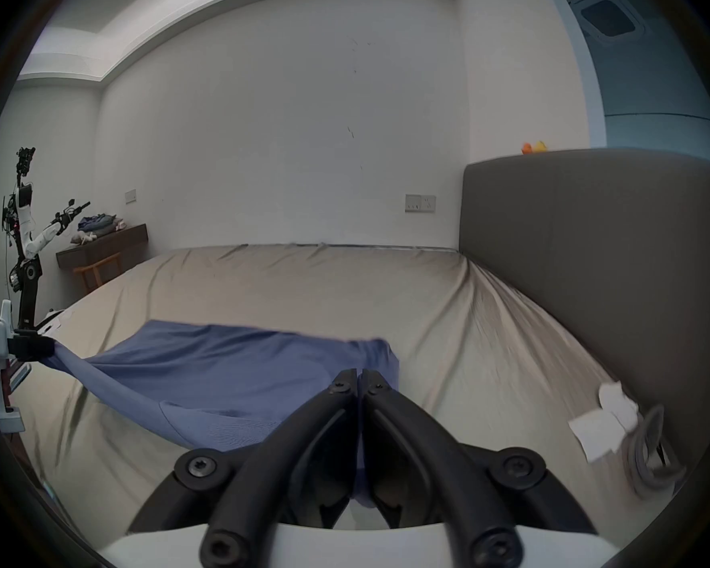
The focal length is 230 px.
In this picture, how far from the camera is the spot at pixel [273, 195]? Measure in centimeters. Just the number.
120.2
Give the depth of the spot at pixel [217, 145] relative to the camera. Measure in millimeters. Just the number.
1063
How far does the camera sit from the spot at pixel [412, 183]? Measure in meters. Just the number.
1.163
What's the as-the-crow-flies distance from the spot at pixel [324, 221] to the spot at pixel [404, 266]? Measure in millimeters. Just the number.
569
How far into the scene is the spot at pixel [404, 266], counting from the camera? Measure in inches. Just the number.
37.9
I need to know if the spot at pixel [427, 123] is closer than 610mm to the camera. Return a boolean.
False
